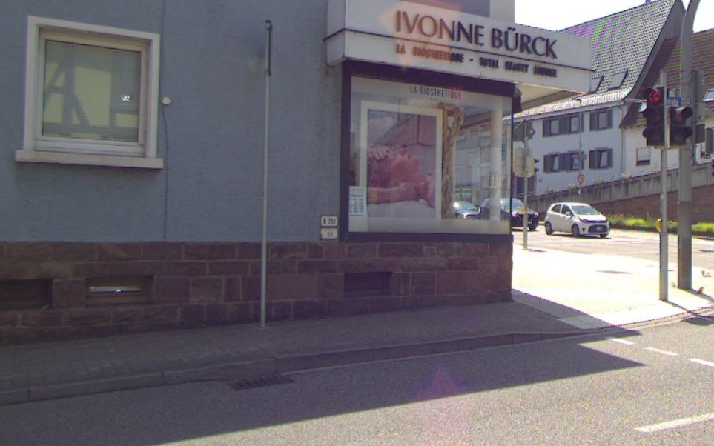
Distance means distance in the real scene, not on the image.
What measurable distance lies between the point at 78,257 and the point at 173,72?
7.29 feet

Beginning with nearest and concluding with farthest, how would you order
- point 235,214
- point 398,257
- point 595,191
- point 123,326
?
point 123,326, point 235,214, point 398,257, point 595,191

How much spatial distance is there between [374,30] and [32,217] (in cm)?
433

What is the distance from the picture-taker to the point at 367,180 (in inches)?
407

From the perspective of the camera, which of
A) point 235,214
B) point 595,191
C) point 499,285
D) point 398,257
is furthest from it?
point 595,191

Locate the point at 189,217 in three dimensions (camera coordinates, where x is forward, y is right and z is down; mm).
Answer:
(8854, -1909, -67)

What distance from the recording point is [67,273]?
27.3 ft

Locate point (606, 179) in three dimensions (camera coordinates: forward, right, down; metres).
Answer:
(45.98, 16.35, -2.71)

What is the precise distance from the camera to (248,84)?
910 centimetres

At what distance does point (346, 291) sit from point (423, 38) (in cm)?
332

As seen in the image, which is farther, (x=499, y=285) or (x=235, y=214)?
(x=499, y=285)

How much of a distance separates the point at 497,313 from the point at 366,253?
73.8 inches

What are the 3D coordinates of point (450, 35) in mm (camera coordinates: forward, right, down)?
(9532, 1251, -2387)

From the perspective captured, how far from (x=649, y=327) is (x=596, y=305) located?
1651mm

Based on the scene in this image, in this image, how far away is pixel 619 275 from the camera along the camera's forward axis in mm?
12810

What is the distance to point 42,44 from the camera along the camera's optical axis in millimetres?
8413

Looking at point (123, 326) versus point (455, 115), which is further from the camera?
point (455, 115)

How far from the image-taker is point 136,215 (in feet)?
28.2

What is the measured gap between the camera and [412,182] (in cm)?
1066

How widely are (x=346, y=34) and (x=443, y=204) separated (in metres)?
3.18

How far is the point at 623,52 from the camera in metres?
53.1

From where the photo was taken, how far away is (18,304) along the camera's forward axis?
8.16m

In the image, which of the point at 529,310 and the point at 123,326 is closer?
the point at 123,326
